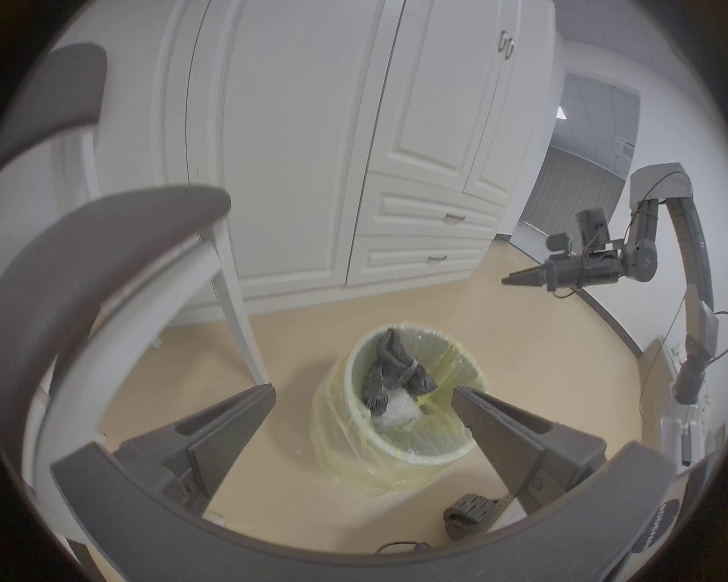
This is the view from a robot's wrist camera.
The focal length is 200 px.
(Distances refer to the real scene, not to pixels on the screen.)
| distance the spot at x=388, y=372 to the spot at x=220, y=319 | 54 cm. |
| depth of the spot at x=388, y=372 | 30 cm. |
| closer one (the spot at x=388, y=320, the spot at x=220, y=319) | The spot at x=220, y=319. |
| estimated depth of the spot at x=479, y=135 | 48 cm. |
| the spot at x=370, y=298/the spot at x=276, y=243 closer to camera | The spot at x=276, y=243. |
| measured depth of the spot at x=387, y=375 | 30 cm. |
